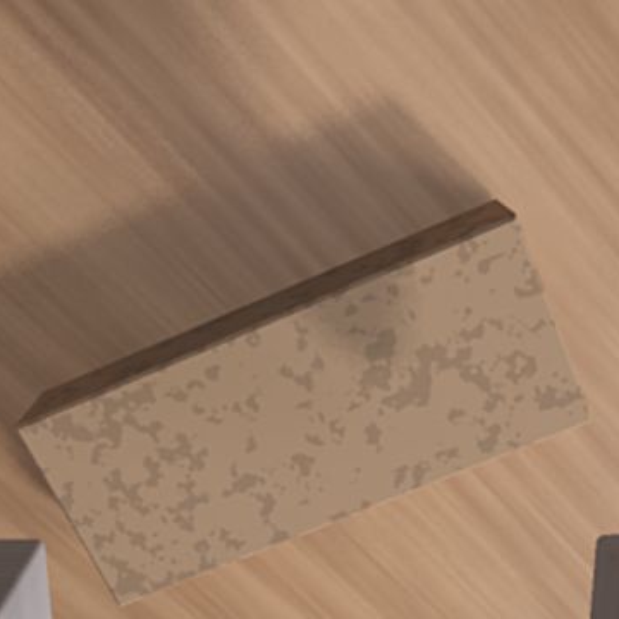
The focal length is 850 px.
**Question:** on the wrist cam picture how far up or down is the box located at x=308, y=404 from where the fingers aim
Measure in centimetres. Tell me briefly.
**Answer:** Offset is 1.9 cm up.

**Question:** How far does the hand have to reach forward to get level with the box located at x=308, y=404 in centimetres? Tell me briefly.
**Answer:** About 3.2 cm along the axis.

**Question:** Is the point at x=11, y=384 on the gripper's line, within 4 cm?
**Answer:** No.

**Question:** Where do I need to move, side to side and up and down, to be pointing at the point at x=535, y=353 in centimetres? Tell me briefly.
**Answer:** Go 4.1 cm right and 2.9 cm up.

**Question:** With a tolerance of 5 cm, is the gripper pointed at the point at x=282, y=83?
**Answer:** No.

